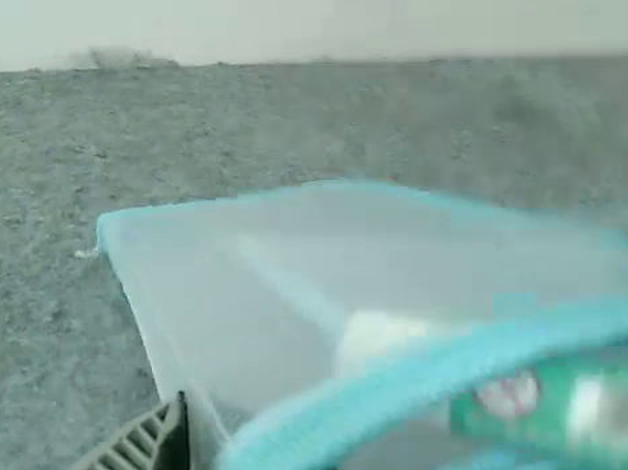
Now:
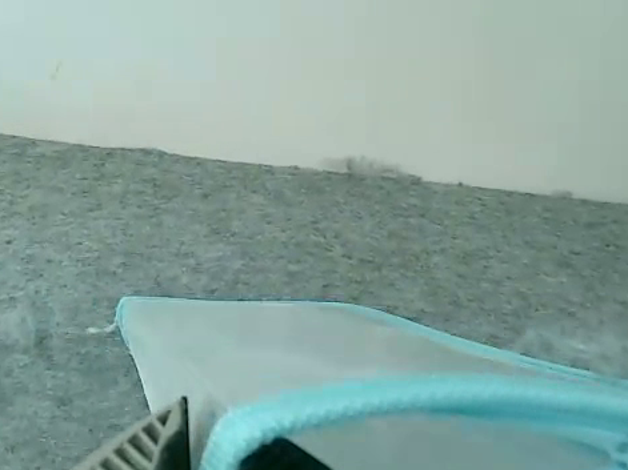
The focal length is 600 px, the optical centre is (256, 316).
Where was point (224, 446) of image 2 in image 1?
moved
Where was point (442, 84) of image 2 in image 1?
out of view
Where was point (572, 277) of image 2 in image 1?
[343, 143]
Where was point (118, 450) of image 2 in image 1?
on the gripper
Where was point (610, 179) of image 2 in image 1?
[367, 41]
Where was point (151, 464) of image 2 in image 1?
on the gripper
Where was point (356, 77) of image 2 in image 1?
out of view
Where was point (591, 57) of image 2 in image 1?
out of view
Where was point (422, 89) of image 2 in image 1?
out of view
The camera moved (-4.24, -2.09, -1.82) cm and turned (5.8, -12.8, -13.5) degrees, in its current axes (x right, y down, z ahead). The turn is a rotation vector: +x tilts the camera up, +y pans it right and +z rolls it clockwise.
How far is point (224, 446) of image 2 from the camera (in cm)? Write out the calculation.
In image 1: it moved, so can't triangulate
Depth ≈ 9.9 cm
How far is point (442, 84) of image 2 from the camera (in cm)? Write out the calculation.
In image 1: out of view, so can't triangulate
Depth ≈ 41.9 cm
